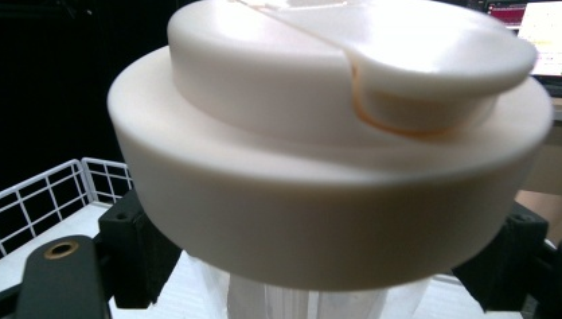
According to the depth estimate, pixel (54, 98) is 41 inches from the camera.
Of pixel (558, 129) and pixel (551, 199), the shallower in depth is pixel (558, 129).
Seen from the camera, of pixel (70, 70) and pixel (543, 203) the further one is pixel (543, 203).
